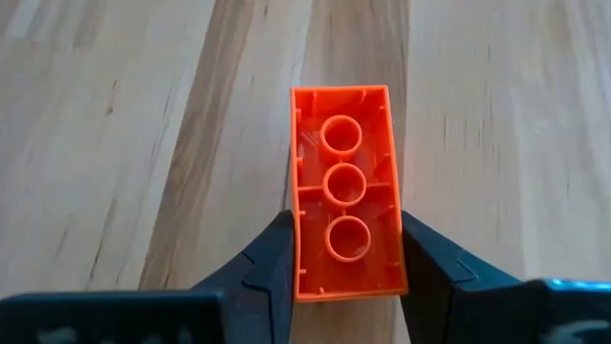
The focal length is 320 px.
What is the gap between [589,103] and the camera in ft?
0.397

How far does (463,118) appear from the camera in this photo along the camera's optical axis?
0.396ft

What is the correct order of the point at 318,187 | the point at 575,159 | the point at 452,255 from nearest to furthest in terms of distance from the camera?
the point at 452,255 < the point at 318,187 < the point at 575,159

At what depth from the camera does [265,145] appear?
4.70 inches

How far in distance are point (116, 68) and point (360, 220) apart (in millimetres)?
115

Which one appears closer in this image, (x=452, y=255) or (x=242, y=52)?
(x=452, y=255)

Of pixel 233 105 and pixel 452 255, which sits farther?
pixel 233 105

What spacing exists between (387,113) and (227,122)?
0.061 m

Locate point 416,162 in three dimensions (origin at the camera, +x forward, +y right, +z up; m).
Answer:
(0.116, 0.041, 0.004)

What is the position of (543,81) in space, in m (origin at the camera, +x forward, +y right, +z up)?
(0.124, 0.096, 0.036)

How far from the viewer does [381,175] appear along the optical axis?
0.096 m

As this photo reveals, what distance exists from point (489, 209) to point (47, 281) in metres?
0.154

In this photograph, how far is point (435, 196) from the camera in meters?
0.113

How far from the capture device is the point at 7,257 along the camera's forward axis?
0.110 m

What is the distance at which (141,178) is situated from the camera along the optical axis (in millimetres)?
117

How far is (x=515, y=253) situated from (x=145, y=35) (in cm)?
16.6

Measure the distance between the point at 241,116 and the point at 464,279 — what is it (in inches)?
3.68

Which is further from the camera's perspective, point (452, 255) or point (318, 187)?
point (318, 187)

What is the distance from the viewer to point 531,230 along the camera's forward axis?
0.108 metres

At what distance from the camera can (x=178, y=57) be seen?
0.131m

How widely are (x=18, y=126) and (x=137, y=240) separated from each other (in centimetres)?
6.8

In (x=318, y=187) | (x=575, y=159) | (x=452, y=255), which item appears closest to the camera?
(x=452, y=255)

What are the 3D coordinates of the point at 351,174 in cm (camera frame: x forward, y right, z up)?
(9.4, 1.4, -0.1)
